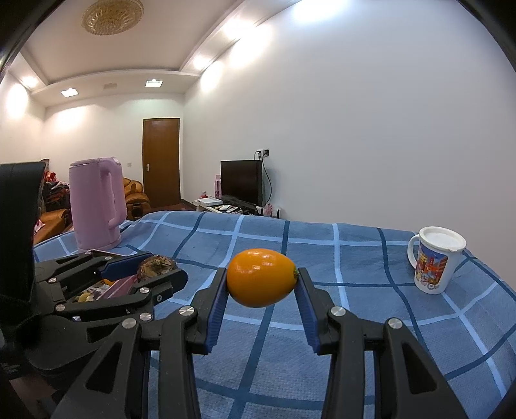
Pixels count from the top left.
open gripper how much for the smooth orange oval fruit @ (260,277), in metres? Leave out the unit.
0.039

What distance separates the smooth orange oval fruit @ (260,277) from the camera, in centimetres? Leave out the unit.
9.9

